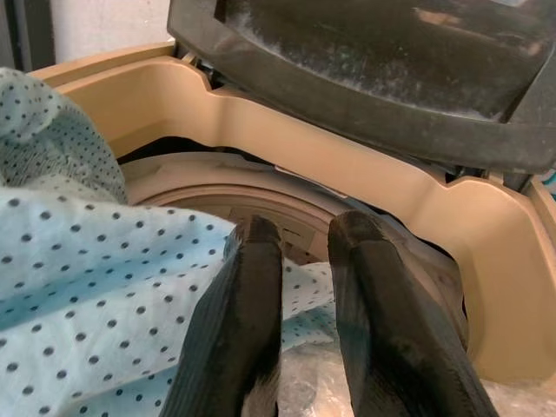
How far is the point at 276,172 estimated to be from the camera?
467mm

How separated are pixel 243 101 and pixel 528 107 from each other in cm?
29.3

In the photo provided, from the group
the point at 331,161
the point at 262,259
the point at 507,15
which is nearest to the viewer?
the point at 262,259

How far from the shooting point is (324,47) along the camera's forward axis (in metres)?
0.373

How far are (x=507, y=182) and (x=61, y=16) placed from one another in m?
0.703

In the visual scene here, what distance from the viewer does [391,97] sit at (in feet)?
1.236

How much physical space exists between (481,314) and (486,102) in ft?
0.679

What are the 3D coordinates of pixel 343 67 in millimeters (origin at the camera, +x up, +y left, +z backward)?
(148, -68, -377)

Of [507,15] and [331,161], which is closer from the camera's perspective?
[507,15]

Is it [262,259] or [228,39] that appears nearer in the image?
[262,259]

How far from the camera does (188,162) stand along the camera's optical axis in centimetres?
44.8

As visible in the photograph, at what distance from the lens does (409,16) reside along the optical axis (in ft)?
1.127

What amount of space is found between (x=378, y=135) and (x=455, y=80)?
3.59 inches

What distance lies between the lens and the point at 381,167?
39.5 centimetres

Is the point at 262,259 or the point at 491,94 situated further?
the point at 491,94

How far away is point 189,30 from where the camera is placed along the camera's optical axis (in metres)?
0.391

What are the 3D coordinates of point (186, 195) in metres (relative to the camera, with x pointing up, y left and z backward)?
(0.012, 0.114, -0.428)

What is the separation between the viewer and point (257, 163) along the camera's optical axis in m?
0.467

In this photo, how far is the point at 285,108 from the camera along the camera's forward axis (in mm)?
389

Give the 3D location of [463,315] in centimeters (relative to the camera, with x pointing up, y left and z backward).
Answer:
(-11.2, -18.6, -35.7)

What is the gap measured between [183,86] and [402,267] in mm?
393

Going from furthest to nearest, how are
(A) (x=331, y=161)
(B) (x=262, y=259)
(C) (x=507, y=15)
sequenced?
(A) (x=331, y=161) > (C) (x=507, y=15) > (B) (x=262, y=259)

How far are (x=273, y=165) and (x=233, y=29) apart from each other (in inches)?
6.52
